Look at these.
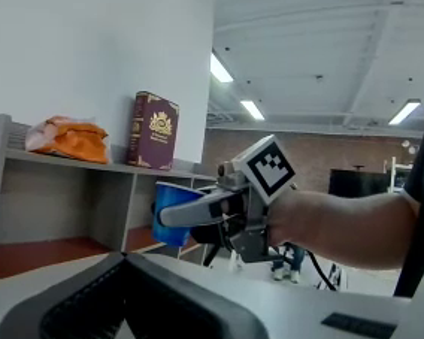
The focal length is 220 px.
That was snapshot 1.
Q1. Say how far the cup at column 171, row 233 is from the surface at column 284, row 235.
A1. Roughly 15.7 cm in a straight line.

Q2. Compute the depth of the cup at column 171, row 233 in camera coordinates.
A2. It's 29.3 cm away.

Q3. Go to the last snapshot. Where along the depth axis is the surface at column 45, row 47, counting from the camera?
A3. Roughly 35.5 cm from the viewpoint.

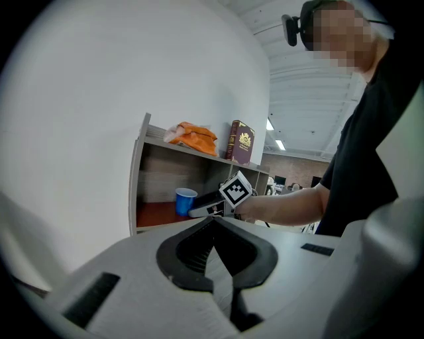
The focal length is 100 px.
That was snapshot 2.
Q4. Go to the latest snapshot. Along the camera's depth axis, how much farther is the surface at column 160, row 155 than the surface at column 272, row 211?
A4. By about 8.7 cm.

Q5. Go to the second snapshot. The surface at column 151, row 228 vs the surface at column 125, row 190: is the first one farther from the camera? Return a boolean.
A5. false

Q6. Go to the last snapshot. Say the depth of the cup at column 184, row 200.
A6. The cup at column 184, row 200 sits about 30.0 cm away.

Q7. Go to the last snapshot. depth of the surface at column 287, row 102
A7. Somewhere near 166.6 cm.

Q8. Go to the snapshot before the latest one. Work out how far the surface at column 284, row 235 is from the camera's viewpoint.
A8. Looks like 33.0 cm.

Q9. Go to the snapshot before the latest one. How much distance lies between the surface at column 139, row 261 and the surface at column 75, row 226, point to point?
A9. Best guess: 52.2 cm.

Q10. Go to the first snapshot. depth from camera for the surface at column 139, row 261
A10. Depth: 9.9 cm.

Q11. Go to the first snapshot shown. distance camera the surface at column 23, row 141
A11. The camera is 33.2 cm from the surface at column 23, row 141.

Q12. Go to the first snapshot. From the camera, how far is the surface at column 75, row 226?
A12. Estimated at 50.4 cm.

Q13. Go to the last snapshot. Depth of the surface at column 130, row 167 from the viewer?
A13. Maybe 26.9 cm.

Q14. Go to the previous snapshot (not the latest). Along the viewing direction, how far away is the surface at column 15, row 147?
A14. 31.9 cm or so.

